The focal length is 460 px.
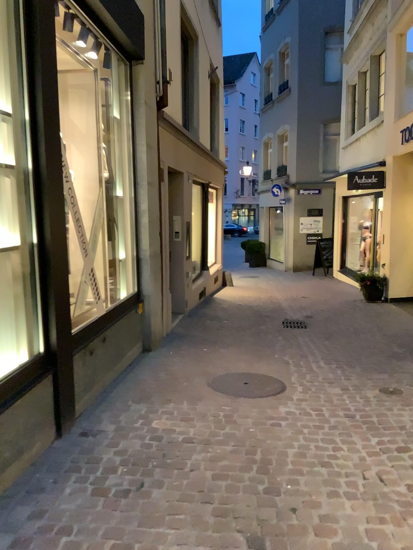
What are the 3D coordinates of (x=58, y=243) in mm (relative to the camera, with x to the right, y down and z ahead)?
(-938, -167, 2904)

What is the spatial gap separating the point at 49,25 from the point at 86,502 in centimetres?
272

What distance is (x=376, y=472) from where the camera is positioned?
2.60 meters

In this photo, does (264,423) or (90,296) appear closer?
(264,423)

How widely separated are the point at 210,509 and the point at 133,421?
1.13 metres

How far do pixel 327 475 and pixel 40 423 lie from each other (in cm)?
171

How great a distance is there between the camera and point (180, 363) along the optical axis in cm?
477

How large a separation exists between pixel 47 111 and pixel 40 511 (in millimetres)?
2196

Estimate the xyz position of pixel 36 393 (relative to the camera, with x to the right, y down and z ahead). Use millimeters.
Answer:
(-1017, 748, 2748)

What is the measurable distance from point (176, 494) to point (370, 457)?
1.22 metres

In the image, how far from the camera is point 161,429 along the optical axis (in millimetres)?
3100

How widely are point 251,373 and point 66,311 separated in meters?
2.05

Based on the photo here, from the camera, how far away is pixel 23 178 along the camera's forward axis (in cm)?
276

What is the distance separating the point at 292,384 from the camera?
13.5 feet

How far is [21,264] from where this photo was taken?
285 cm

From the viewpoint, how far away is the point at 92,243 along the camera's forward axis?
374cm

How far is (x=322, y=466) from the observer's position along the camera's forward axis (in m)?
2.65

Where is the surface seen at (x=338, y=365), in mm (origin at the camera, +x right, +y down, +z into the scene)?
(1366, 997, 4723)

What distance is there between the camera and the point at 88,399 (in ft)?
11.6

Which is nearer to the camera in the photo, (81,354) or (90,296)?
(81,354)
